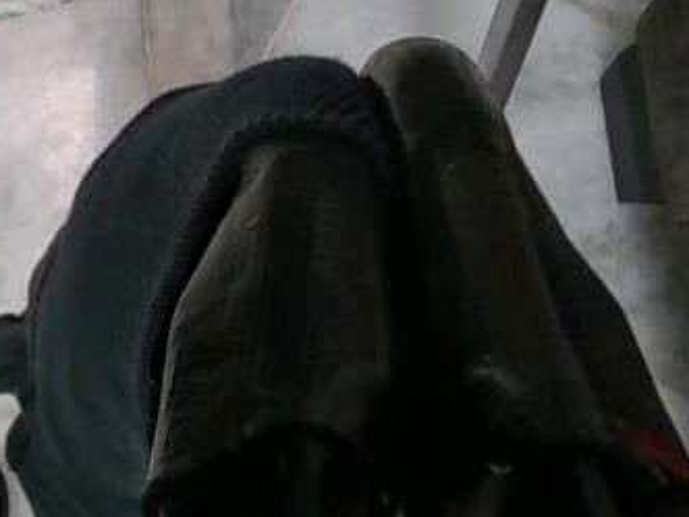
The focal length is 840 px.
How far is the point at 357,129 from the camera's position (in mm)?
74

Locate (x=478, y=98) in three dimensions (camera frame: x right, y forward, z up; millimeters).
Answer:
(13, 81, 15)

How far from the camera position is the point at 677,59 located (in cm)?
66.3

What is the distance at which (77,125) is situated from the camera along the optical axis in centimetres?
65.7

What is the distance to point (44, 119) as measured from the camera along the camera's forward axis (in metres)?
0.650

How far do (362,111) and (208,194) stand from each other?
16 mm

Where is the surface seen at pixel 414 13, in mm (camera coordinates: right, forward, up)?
(63, 748, 222)

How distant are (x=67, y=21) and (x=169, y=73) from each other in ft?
0.315

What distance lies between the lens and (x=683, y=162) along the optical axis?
2.201ft

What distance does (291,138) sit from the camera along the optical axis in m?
0.074

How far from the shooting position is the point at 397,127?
7.8 cm

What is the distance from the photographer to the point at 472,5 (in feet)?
2.511

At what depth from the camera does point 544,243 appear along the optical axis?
7.1cm

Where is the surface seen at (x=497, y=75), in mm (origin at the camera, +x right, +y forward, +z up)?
(101, 561, 122)

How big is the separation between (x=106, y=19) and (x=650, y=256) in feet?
1.720
